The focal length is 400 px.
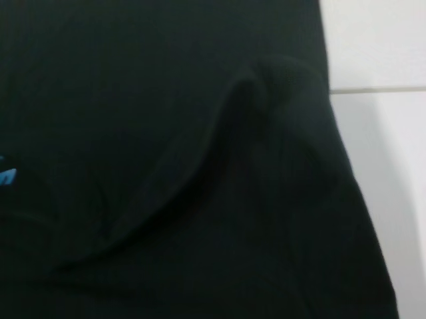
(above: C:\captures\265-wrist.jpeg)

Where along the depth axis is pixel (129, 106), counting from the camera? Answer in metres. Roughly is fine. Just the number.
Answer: 0.32
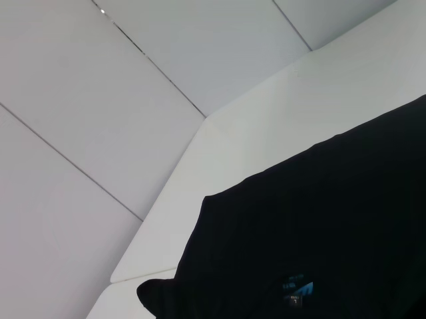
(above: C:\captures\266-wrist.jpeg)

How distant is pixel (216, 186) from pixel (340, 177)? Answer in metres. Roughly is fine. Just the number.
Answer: 0.33
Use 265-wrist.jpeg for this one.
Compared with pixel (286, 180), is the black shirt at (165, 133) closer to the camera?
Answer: no
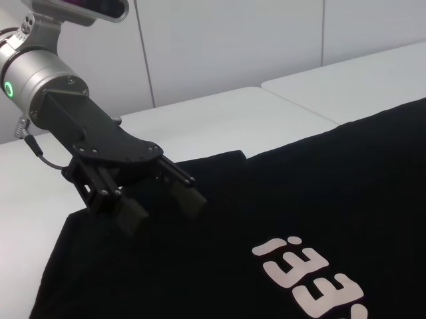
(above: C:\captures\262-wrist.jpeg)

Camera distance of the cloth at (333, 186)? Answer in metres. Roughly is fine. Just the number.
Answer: 0.47
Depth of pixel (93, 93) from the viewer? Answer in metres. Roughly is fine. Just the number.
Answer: 0.74
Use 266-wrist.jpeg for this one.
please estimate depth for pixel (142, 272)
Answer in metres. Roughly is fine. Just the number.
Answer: 0.77
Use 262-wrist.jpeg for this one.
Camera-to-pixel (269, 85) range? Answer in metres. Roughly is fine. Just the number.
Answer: 0.82
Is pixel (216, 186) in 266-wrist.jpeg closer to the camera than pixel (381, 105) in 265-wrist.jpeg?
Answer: no
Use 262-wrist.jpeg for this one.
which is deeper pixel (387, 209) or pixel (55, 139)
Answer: pixel (55, 139)
